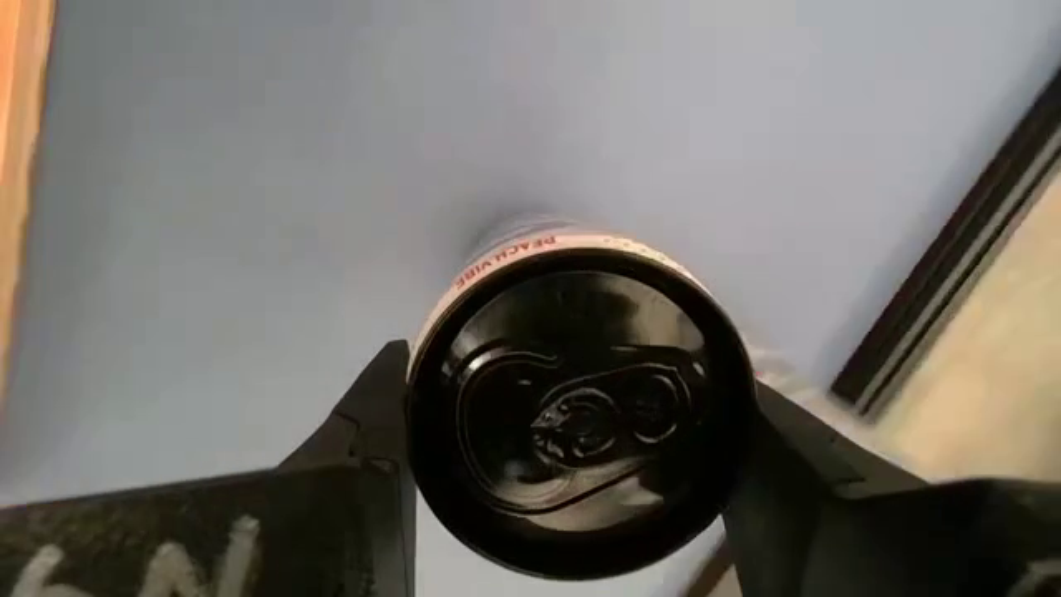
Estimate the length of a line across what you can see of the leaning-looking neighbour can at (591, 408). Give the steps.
Physical size ≈ 5.7 cm
Edges: (411, 362), (742, 447)
Size in the image = √((742 − 411)² + (447 − 362)²) = 342 px
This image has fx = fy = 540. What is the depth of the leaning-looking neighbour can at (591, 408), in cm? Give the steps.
Distance from the camera = focal length × physical size ÷ size in the image = 540 × 5.7 ÷ 342 = 9.0 cm
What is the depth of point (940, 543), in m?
0.049
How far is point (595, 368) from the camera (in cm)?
8.8
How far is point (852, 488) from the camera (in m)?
0.065
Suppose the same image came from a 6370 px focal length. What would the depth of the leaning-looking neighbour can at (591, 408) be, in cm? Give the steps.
Distance from the camera = focal length × physical size ÷ size in the image = 6370 × 5.7 ÷ 342 = 106.2 cm
